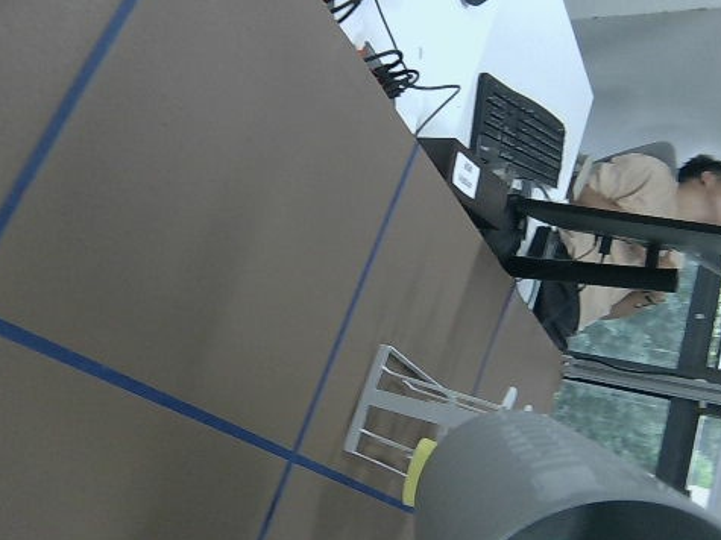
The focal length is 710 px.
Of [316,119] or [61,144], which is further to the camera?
[316,119]

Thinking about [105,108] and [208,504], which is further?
[208,504]

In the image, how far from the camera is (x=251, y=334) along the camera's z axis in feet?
1.970

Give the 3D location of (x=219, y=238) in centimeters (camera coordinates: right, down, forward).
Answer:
(-11.3, -2.5, 56.8)

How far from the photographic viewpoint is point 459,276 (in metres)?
0.850

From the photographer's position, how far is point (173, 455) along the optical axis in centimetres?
54.9

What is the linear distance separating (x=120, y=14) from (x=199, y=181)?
131 millimetres

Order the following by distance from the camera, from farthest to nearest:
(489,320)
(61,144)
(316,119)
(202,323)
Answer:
1. (489,320)
2. (316,119)
3. (202,323)
4. (61,144)

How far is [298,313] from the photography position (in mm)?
642

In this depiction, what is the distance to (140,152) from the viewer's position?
0.509 meters

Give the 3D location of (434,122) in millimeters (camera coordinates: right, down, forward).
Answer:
(102, -203, 961)

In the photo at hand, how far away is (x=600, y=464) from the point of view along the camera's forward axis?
18.7 centimetres

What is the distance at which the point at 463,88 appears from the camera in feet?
3.328

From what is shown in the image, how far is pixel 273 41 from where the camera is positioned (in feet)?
1.960

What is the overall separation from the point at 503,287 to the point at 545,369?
19.4cm

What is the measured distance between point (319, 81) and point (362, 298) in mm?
216

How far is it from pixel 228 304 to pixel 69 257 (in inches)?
5.55

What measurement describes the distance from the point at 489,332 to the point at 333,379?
303 millimetres

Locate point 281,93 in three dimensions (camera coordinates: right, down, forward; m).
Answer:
(-0.068, -0.153, 0.609)

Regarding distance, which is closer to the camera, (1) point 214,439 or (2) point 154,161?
(2) point 154,161

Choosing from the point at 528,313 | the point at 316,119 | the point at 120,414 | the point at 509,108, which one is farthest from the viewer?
the point at 509,108

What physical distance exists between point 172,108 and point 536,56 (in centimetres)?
81.8

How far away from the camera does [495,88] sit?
1067 millimetres
